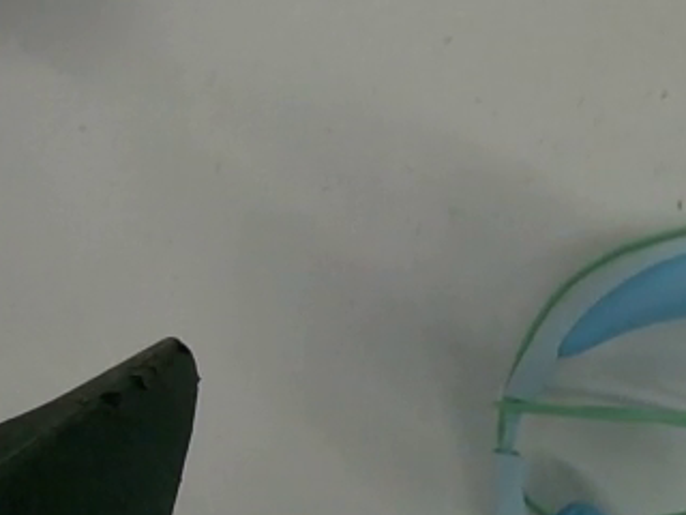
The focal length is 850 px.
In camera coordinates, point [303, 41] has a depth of 16.5 inches.
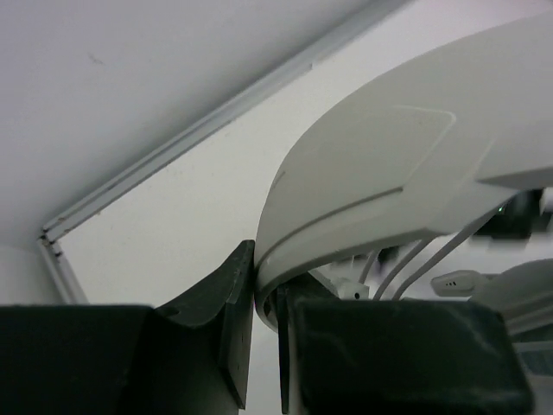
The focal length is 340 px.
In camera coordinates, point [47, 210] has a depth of 26.0 inches.
